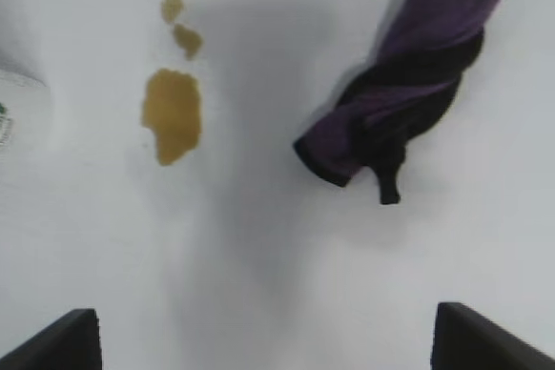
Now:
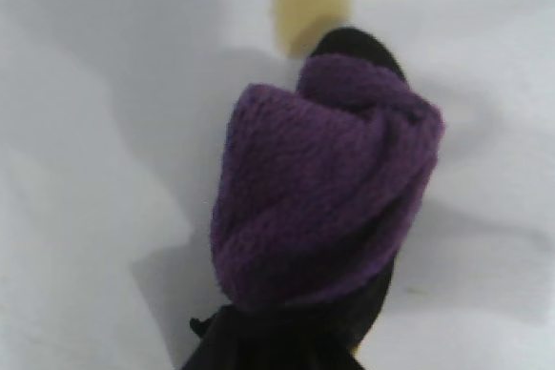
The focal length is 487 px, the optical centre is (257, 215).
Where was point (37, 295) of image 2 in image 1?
[70, 146]
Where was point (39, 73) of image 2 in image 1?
[75, 45]
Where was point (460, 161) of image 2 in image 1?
[217, 50]
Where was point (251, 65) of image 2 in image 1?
[146, 27]
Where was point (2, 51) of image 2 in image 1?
[62, 39]
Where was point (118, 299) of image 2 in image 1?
[102, 141]
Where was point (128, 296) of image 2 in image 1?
[105, 138]
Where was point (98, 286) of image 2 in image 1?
[94, 136]
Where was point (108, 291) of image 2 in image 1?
[98, 137]
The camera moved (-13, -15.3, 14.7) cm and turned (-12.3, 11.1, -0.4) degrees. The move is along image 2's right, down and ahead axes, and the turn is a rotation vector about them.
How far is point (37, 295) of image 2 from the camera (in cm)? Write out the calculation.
Match in image 1: (70, 146)
Lens distortion: small
Corrected for the turn = (70, 146) rotated by (12.3, -11.1, 0.4) degrees = (-64, 18)
Disparity in y = 18 - 295 = -277 px
Pixels from centre = 18 - 215 = -197 px
Depth = (focal length × move down - pixels from centre × move ahead) / disparity = (487 × (-15.3) - (-197) × 14.7) / (-277) = (-7451.1 - (-2895.9)) / (-277) = -4555.2 / (-277) = 16.4 cm
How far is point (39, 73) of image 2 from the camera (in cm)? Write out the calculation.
Match in image 1: (75, 45)
Lens distortion: small
Corrected for the turn = (75, 45) rotated by (12.3, -11.1, 0.4) degrees = (-71, -113)
Disparity in y = -113 - 73 = -186 px
Pixels from centre = -113 - 215 = -328 px
Depth = (focal length × move down - pixels from centre × move ahead) / disparity = (487 × (-15.3) - (-328) × 14.7) / (-186) = (-7451.1 - (-4821.6)) / (-186) = -2629.5 / (-186) = 14.1 cm
